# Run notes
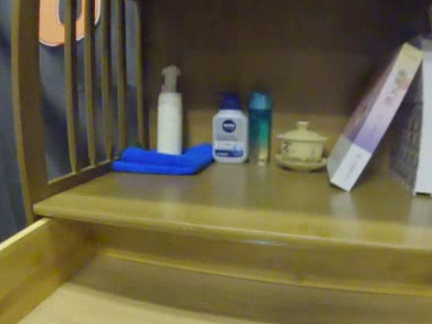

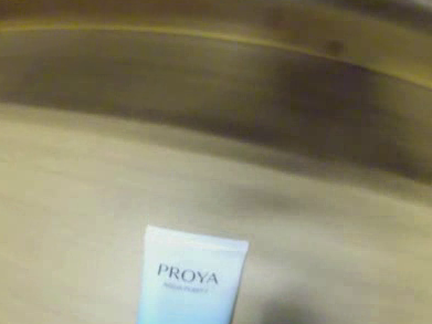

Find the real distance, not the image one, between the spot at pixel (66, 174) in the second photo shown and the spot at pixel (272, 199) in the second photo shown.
12.2 centimeters
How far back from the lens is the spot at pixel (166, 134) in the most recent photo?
21.5 centimeters
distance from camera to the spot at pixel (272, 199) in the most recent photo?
19.2 centimeters
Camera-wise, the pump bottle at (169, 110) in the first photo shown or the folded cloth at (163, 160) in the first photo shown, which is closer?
the folded cloth
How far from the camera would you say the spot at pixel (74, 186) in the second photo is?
19.8 centimeters
